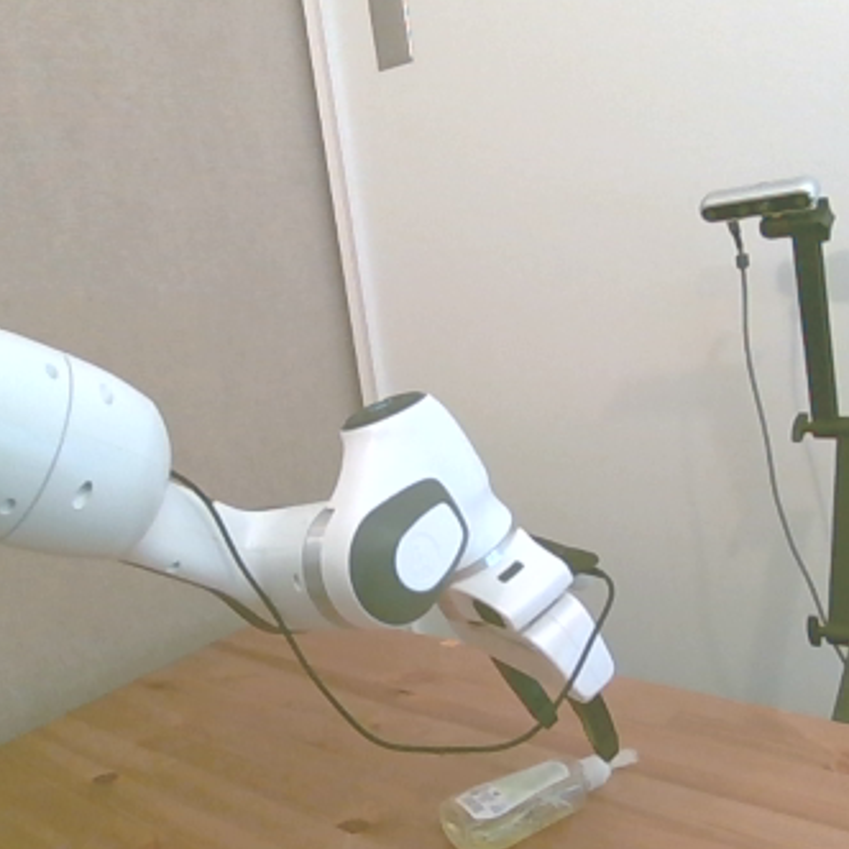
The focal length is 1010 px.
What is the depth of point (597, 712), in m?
0.808
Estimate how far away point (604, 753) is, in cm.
82.6
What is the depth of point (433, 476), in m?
0.717
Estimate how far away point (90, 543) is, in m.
0.547
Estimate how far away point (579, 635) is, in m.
0.739
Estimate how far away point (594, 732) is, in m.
0.812
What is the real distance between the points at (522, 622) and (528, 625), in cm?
1.2
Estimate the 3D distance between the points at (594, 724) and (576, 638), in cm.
11.1
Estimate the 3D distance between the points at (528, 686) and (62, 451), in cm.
50.4
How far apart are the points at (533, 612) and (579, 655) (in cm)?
4.9
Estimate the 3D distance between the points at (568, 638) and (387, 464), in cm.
18.5
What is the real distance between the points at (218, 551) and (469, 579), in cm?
18.6
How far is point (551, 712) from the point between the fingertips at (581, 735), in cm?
4.1
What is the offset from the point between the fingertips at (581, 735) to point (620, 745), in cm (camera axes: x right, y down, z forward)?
2.6, -0.1, -4.2
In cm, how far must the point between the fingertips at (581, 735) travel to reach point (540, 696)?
5.0
